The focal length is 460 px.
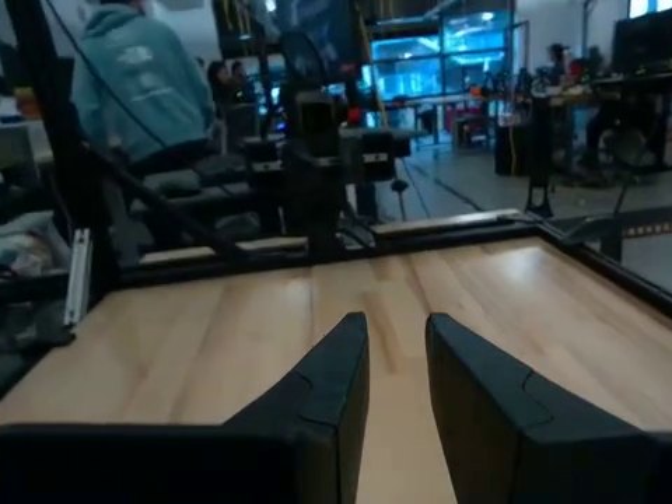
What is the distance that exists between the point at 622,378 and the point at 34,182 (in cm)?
99.8

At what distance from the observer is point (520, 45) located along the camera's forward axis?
4609 millimetres

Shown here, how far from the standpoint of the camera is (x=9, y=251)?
1.664 meters

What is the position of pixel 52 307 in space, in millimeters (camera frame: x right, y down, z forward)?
(-434, 85, 703)

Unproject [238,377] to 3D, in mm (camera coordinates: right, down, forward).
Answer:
(-100, 129, 469)

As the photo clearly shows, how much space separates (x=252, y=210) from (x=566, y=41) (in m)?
4.606

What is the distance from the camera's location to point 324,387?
0.069 meters

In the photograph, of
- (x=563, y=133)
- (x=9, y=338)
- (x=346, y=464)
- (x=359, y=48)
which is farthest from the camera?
(x=563, y=133)

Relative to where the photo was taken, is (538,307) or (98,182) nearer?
(538,307)

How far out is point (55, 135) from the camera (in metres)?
0.653

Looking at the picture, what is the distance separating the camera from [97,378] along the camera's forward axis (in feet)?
1.644

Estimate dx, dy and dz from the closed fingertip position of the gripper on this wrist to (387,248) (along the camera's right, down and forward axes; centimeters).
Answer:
(7.3, -2.5, 65.9)

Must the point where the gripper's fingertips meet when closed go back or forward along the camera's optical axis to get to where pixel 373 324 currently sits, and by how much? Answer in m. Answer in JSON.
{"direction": "forward", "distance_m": 0.437}

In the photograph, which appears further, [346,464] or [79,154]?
[79,154]

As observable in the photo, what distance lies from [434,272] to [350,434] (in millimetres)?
617

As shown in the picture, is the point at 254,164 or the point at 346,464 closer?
the point at 346,464

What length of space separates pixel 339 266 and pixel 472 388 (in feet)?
2.171

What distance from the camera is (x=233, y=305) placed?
64.4 centimetres

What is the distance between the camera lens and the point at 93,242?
2.337 feet

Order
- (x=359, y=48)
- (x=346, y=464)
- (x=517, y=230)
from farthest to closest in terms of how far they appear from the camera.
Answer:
1. (x=359, y=48)
2. (x=517, y=230)
3. (x=346, y=464)

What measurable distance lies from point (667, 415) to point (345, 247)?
507 millimetres

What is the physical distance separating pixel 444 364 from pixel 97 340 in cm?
60.4

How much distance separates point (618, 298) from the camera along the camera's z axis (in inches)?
20.80

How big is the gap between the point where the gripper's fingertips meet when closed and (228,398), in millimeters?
369

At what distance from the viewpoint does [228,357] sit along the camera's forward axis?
1.677 feet

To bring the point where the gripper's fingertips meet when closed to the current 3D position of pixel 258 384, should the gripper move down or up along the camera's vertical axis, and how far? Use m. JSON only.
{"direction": "down", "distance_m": 0.113}

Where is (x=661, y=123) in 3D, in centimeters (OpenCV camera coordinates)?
(299.1, -117.7, 404.0)
